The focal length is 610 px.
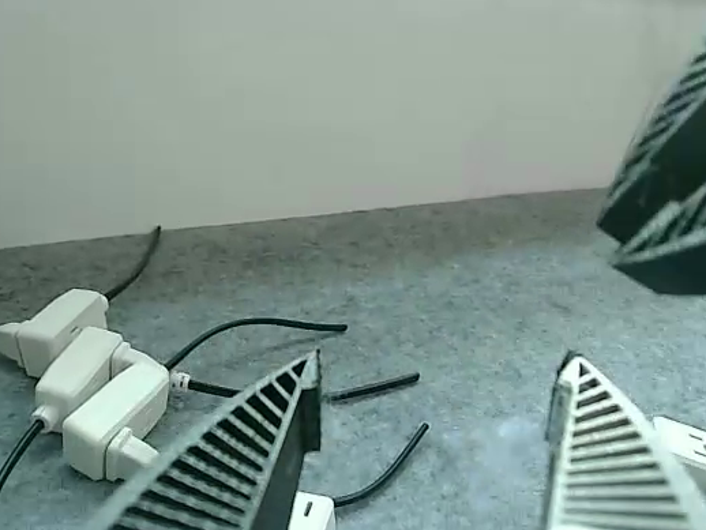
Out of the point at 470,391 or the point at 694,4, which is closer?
the point at 470,391

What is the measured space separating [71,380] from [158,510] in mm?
222

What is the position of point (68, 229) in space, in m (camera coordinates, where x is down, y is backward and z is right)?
(-0.026, -0.447, -0.206)

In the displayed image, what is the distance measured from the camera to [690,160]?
0.108m

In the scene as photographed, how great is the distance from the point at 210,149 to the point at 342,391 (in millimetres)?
235

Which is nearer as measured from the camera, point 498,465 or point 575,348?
point 498,465

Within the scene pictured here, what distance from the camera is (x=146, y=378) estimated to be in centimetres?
28.4

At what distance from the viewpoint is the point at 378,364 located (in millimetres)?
360

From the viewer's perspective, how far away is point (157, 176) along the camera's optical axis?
461mm

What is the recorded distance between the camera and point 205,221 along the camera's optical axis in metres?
0.494

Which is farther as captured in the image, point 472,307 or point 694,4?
point 694,4

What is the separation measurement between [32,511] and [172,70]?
0.981 ft

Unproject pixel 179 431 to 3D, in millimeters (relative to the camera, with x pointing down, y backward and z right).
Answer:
(80, -296, -84)

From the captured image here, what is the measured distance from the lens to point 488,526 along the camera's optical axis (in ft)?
0.865

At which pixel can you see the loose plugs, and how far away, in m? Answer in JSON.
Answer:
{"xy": [94, 388], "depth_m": 0.288}

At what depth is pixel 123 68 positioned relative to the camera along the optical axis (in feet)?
1.369

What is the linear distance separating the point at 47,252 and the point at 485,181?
15.69 inches

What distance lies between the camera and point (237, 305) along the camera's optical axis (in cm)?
39.8
